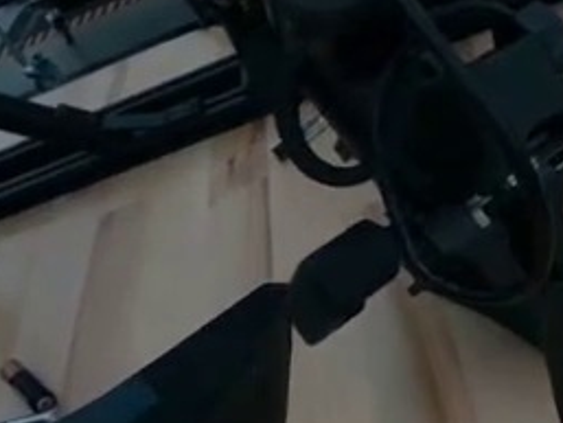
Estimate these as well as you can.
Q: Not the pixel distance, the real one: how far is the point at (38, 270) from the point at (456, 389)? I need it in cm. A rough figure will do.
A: 33
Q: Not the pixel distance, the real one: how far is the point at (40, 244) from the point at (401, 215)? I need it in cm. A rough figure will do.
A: 35
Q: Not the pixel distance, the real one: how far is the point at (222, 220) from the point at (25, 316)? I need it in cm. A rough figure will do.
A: 15
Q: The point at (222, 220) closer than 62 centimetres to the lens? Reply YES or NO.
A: YES.
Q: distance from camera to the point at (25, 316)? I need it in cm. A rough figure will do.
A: 49
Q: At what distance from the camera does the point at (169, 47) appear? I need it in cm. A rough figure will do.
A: 68
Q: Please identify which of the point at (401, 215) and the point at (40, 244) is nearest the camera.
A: point at (401, 215)
